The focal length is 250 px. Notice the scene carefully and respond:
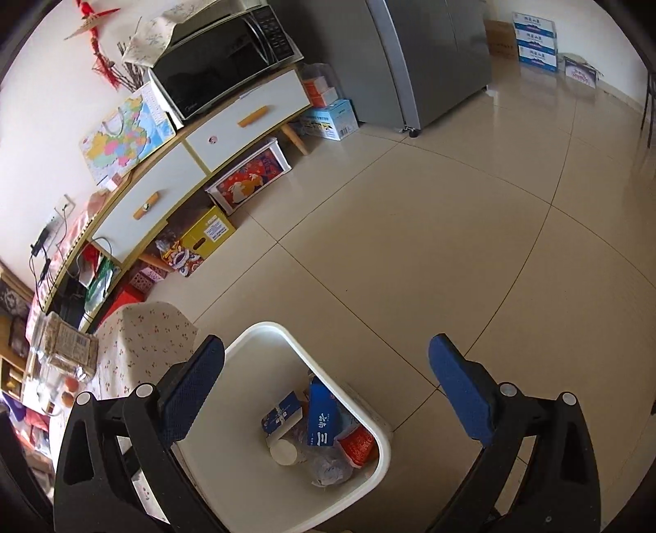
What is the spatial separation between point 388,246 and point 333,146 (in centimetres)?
61.6

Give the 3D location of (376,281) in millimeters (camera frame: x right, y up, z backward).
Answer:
(111, -30, -574)

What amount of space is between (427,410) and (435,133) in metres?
0.936

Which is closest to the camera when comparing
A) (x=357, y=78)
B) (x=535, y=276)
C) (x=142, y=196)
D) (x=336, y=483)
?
(x=336, y=483)

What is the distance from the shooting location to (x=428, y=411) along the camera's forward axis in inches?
15.03

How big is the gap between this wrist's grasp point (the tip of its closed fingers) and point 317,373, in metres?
0.121

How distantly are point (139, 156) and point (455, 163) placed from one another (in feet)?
3.759

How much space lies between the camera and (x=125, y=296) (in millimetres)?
808

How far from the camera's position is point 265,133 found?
83.4cm

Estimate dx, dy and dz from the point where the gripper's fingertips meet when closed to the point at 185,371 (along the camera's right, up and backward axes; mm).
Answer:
(-52, 0, 55)

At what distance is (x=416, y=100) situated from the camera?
697 millimetres

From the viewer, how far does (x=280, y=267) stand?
70.5cm

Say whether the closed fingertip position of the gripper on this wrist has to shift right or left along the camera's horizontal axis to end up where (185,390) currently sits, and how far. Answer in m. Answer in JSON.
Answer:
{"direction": "left", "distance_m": 0.050}

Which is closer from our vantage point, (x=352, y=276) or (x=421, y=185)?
(x=352, y=276)

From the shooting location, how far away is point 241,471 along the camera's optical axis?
0.269 metres

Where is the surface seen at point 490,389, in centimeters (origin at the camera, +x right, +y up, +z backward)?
(5.3, -4.0, -6.4)

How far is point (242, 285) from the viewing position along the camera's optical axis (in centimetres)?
72.2

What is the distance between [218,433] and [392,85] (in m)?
1.058

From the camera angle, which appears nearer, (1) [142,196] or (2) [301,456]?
(2) [301,456]

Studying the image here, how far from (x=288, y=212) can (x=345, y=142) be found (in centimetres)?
43.2

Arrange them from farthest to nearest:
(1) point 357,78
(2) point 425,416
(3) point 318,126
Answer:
(3) point 318,126
(1) point 357,78
(2) point 425,416

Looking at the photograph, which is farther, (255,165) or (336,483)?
(255,165)

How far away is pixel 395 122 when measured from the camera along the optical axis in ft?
2.810

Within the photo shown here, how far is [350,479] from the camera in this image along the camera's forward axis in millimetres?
325

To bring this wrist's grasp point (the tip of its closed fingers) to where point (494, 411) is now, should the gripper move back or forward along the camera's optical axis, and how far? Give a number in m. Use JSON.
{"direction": "back", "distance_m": 0.074}

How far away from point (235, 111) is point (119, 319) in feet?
2.429

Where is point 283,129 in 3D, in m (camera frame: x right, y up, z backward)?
(-0.179, 0.553, -0.897)
